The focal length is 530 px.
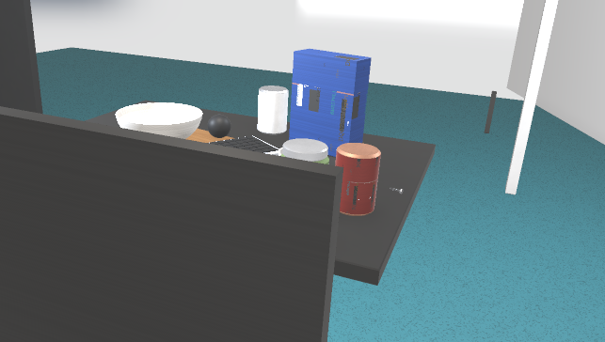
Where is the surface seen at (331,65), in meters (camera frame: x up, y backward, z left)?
(0.226, -1.145, -0.062)

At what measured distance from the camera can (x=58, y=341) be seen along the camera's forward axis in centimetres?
54.4

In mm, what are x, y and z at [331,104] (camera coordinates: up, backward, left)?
(145, -1171, -63)

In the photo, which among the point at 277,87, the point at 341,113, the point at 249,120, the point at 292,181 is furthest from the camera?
the point at 249,120

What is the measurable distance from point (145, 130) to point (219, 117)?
0.189 meters

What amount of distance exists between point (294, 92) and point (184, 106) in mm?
278

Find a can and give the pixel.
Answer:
(272,109)

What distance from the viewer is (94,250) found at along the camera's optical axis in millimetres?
483

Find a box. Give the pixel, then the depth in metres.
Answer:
[328, 97], 1.170 metres

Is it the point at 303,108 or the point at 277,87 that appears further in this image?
the point at 277,87

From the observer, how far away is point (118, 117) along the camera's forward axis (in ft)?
3.778

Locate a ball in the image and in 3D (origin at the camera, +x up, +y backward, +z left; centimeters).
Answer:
(219, 126), at (10.5, -124.0, 19.3)

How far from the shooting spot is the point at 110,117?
139.0cm

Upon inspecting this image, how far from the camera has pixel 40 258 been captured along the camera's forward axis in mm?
513

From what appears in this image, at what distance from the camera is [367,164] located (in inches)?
34.67

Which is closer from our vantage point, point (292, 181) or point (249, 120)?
point (292, 181)

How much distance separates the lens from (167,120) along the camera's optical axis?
1295 millimetres

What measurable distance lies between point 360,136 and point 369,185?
13.02 inches

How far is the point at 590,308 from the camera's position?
192.5cm

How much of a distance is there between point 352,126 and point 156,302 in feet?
2.493
